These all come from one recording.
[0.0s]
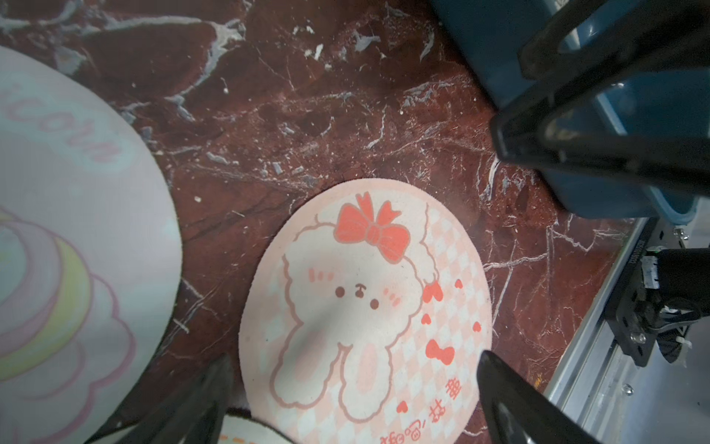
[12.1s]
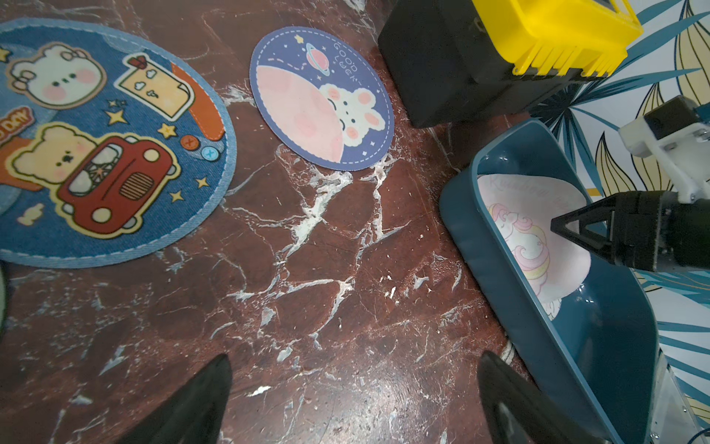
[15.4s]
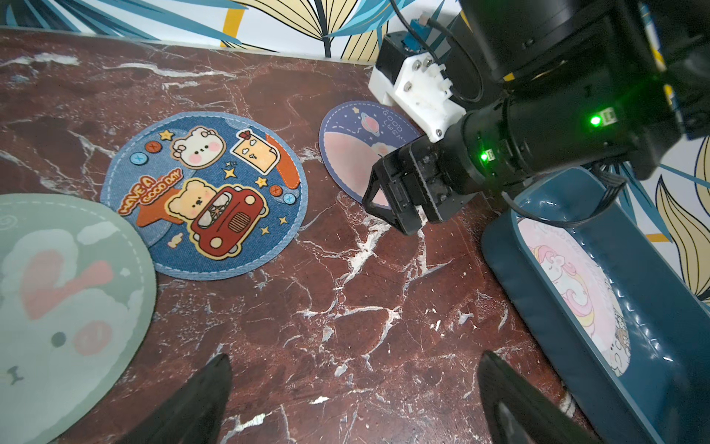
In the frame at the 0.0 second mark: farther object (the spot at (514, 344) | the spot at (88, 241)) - The spot at (514, 344).
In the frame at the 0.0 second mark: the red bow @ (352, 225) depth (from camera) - 6.3 inches.
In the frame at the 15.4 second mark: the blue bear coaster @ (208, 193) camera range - 9.8 inches.
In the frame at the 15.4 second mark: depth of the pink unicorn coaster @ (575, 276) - 14.2 inches.
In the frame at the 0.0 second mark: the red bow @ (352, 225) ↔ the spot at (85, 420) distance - 5.7 inches.
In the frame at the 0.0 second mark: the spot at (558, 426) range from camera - 2.4 inches.
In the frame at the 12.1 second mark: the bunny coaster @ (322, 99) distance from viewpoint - 11.3 inches.
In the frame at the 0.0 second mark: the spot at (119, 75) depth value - 4.8 inches.
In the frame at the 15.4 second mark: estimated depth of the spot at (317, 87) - 14.4 inches.
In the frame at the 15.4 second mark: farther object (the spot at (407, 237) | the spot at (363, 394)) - The spot at (407, 237).
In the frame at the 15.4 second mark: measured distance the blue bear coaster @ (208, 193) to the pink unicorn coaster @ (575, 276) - 19.4 inches.
